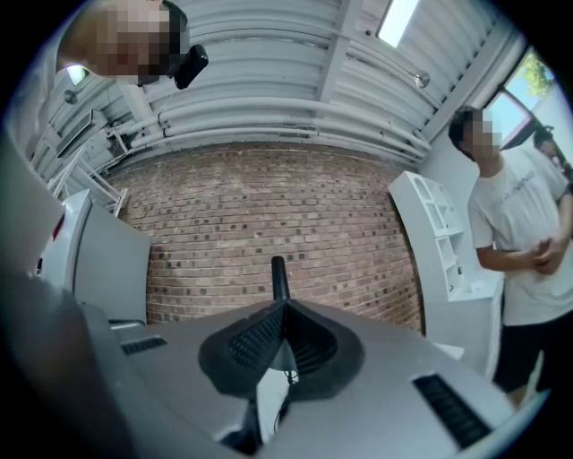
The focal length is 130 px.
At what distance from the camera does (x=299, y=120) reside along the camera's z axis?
3.493 feet

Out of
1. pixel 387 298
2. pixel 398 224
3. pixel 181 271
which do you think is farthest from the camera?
pixel 398 224

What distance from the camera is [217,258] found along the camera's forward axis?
79.6 centimetres

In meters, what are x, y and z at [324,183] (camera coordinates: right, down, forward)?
(0.331, -0.424, 1.140)

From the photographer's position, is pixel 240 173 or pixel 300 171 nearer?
pixel 240 173

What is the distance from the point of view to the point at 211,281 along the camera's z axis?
74.0 cm

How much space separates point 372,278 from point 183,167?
1.875 m

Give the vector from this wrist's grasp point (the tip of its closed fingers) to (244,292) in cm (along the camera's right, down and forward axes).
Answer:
(-24.8, 31.7, 64.5)

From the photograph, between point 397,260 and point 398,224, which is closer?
point 397,260

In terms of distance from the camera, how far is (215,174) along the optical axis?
1025mm

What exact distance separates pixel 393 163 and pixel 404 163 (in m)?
0.364

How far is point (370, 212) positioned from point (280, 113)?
1.245 meters

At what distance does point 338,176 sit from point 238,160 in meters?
0.951

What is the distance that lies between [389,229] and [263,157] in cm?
134.9

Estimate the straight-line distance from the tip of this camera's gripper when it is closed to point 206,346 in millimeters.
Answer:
71

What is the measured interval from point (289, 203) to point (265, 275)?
21.41 inches

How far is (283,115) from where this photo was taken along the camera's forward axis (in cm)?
104.0

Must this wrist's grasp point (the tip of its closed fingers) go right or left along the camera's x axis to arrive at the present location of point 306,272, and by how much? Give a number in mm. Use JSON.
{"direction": "right", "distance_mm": 131}

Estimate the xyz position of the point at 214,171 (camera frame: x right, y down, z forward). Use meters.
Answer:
(-0.631, -0.515, 1.034)

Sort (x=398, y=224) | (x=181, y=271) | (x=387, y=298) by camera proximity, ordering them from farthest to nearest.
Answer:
1. (x=398, y=224)
2. (x=387, y=298)
3. (x=181, y=271)

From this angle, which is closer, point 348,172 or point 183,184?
point 183,184

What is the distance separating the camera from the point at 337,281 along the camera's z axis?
84.5 cm

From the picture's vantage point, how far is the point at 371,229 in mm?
1032

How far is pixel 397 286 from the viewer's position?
88.1 cm

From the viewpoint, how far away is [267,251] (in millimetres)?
859

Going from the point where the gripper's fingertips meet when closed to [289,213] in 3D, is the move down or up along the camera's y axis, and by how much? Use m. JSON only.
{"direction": "up", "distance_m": 0.179}

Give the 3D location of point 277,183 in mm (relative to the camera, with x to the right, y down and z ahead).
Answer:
(-76, -390, 1067)
